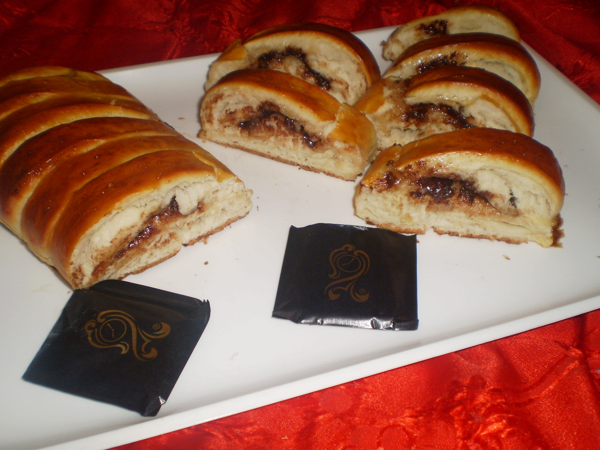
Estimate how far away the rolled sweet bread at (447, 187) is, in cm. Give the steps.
Endpoints: (363, 176), (564, 196)
Physical size: about 8.7 cm
Size in pixels = sqrt((564 - 363)^2 + (196 - 176)^2) = 202 px
Focal length: about 620 px
Distance = focal length * physical size / size in pixels = 620 * 8.7 / 202 = 26.7 cm
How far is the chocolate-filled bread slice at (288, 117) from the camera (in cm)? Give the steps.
Endpoints: (202, 97), (376, 148)
Physical size: about 9.0 cm
Size in pixels = sqrt((376 - 202)^2 + (148 - 97)^2) = 181 px
Distance = focal length * physical size / size in pixels = 620 * 9.0 / 181 = 30.8 cm
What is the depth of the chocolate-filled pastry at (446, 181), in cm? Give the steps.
Endpoints: (359, 183), (563, 203)
Physical size: about 8.9 cm
Size in pixels = sqrt((563 - 359)^2 + (203 - 183)^2) = 205 px
Distance = focal length * physical size / size in pixels = 620 * 8.9 / 205 = 26.9 cm
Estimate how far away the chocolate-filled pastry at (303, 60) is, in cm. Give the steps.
Endpoints: (215, 61), (379, 78)
Physical size: about 9.2 cm
Size in pixels = sqrt((379 - 215)^2 + (78 - 61)^2) = 165 px
Distance = focal length * physical size / size in pixels = 620 * 9.2 / 165 = 34.6 cm
